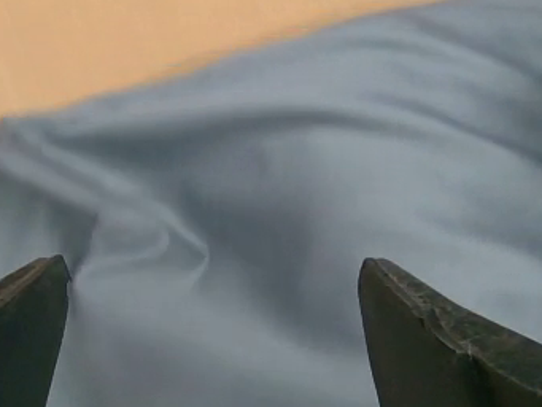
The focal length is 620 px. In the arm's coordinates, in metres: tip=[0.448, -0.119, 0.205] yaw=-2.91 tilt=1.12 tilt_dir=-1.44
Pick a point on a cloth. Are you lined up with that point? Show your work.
Cloth: at (328, 210)
Where the gripper would land, going straight down: (160, 309)
Error right in the image ≈ 0.090 m
Error up in the image ≈ 0.053 m
Image right, in the arm's axes = (cos(yaw), sin(yaw)) = (cos(-2.91), sin(-2.91)) = (-0.973, -0.230)
Image up, in the arm's axes = (-sin(yaw), cos(yaw)) = (0.230, -0.973)
Move = error right × image right + error up × image up = 0.090 × (-0.973, -0.230) + 0.053 × (0.230, -0.973) = (-0.075, -0.072) m
Target = tip + move = (0.448, -0.119) + (-0.075, -0.072) = (0.373, -0.191) m
Length of the move = √((-0.075)² + (-0.072)²) = 0.104 m
Lined up (within 0.02 m)? 0.104 ≥ 0.02, so no
